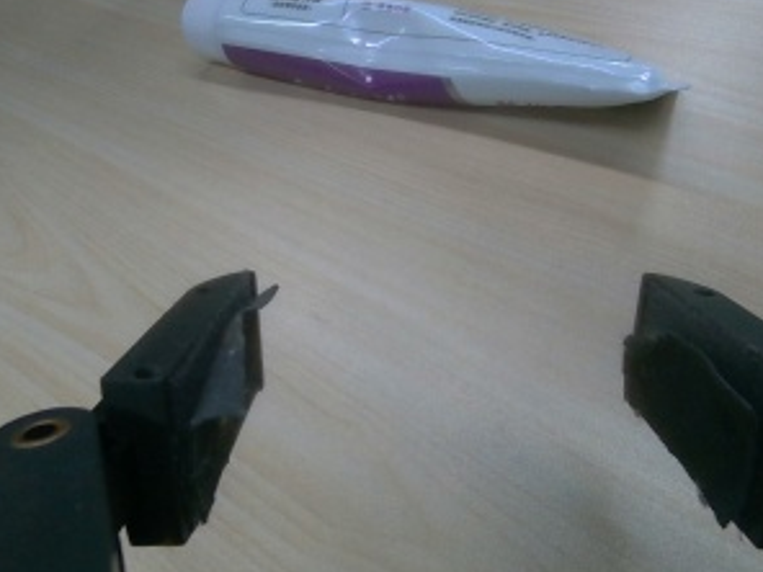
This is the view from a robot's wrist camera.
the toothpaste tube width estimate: 0.035 m.
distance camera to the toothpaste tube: 0.203 m.
